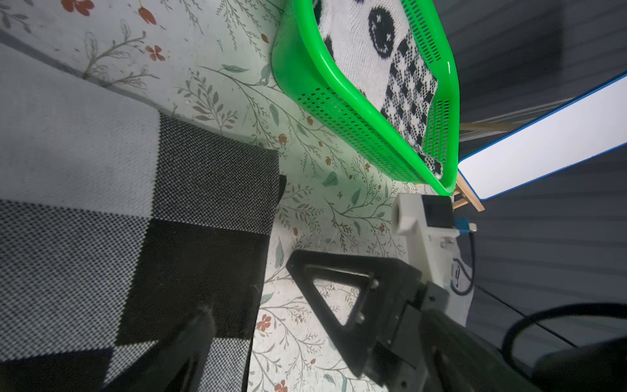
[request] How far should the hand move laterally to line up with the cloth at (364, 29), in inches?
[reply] right 2.6 in
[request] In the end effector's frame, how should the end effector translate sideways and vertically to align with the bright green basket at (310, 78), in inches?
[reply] left 0.1 in and up 3.4 in
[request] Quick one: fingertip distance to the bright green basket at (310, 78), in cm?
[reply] ~19.1 cm
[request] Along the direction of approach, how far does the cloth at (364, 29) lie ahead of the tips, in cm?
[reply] ~28.5 cm
